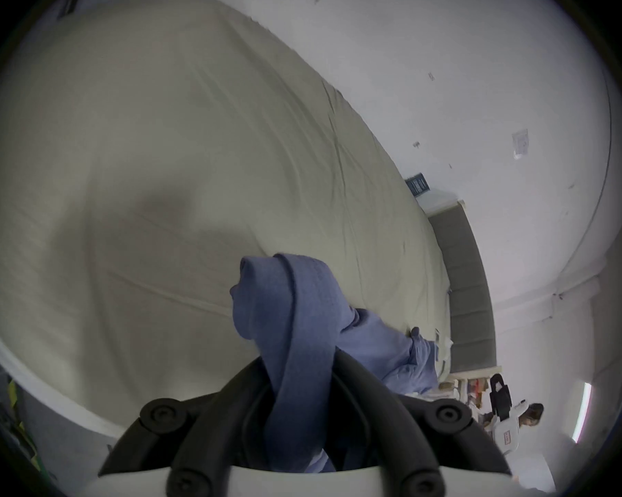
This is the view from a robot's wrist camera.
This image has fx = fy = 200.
- In terms of distance to the camera, which is greater: the point at (150, 209) or the point at (344, 231)?
- the point at (344, 231)
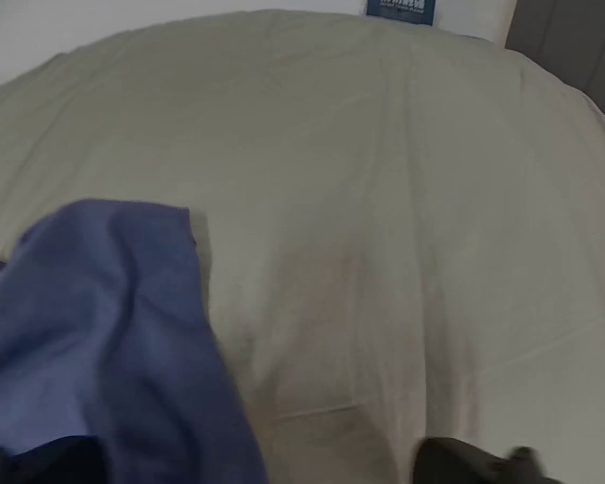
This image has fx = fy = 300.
- In terms of distance to the camera, which is greater: the point at (366, 322) or the point at (73, 86)?
- the point at (73, 86)
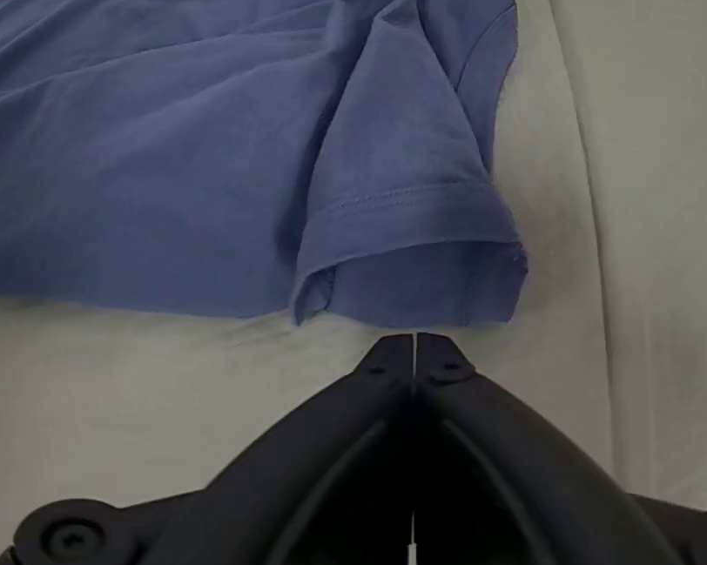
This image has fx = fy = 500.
- In terms of distance to the camera, which is greater: the point at (551, 496) or the point at (52, 481)?
- the point at (52, 481)
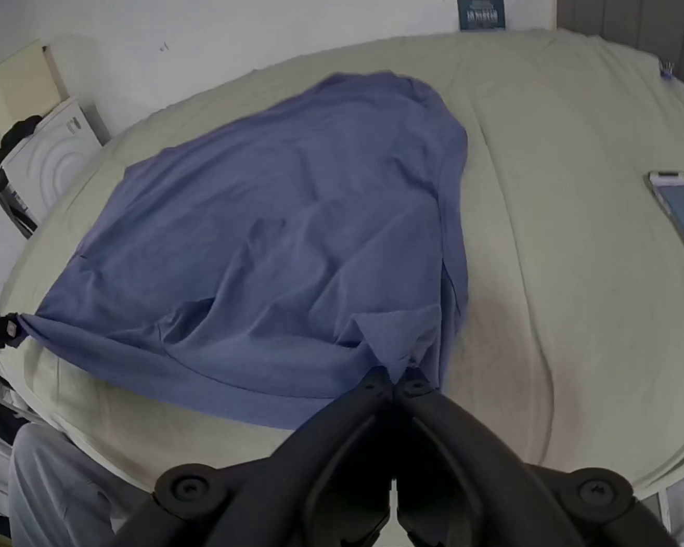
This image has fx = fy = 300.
- In terms of distance to the camera, which is greater: the point at (247, 168) or the point at (638, 235)?
- the point at (247, 168)
